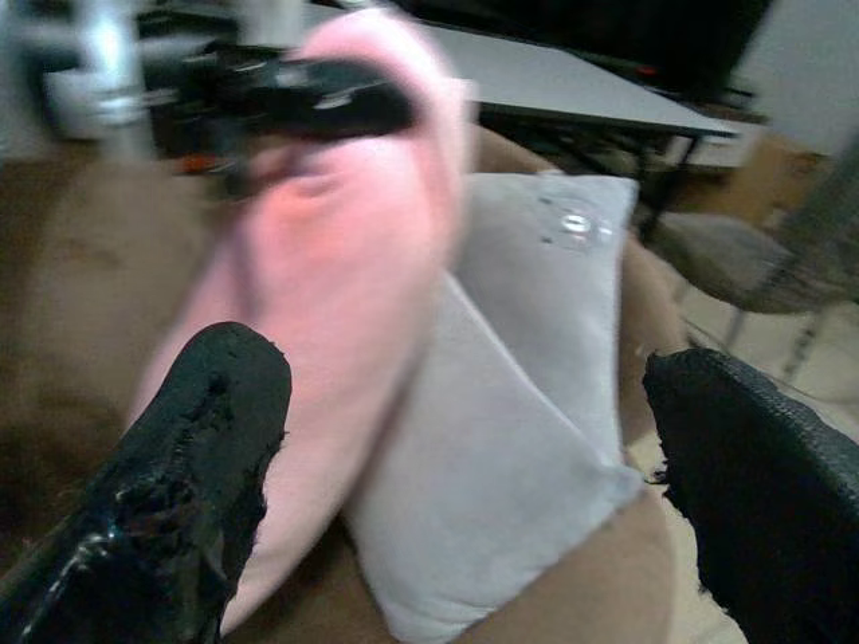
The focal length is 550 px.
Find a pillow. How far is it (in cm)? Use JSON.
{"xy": [481, 486], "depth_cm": 44.4}
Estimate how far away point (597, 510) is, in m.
0.42
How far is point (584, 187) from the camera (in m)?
0.68
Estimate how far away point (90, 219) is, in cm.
49.9
